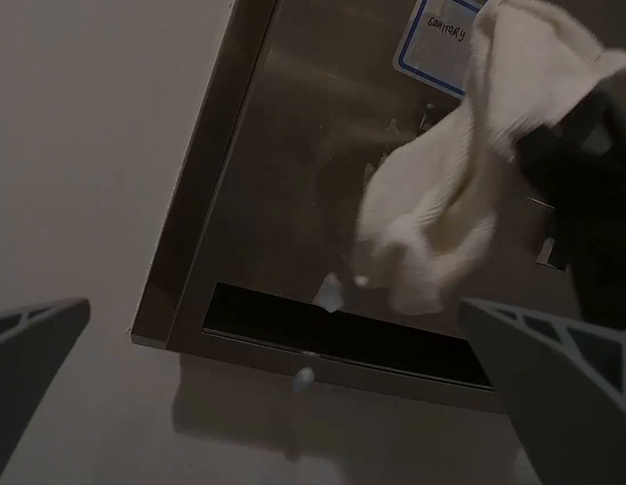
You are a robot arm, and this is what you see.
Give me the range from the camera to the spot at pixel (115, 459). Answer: 17.8in or so.
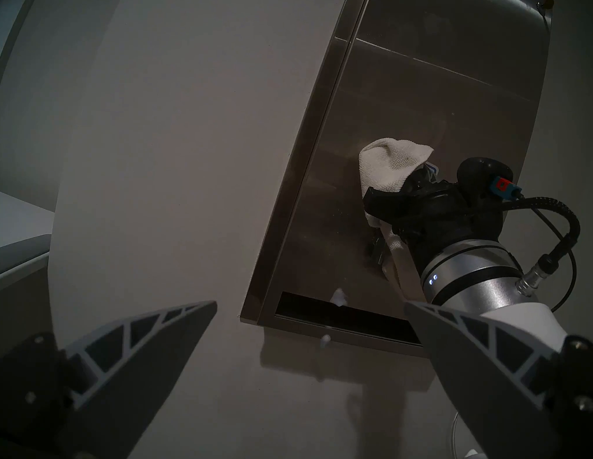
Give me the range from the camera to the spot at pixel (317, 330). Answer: 13.9in or so.
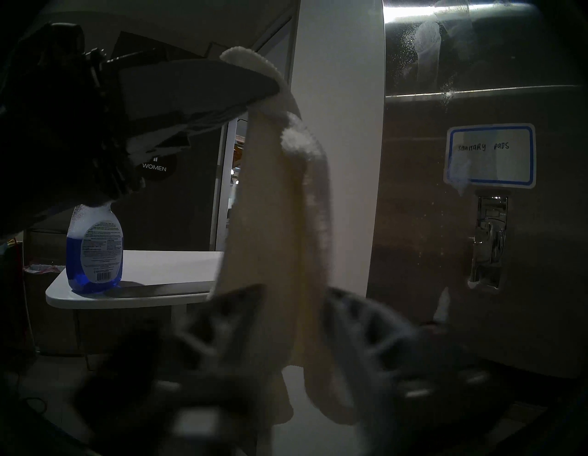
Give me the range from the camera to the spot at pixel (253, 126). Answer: 4.9in or so.
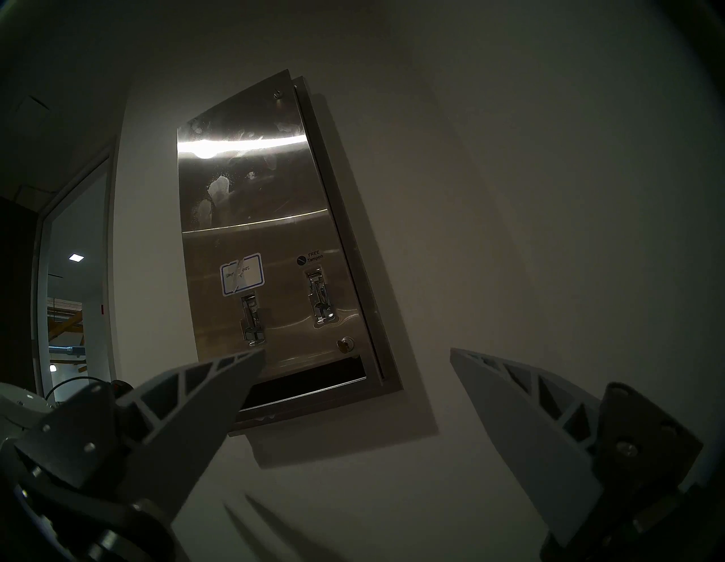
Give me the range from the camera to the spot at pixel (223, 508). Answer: 17.4in or so.
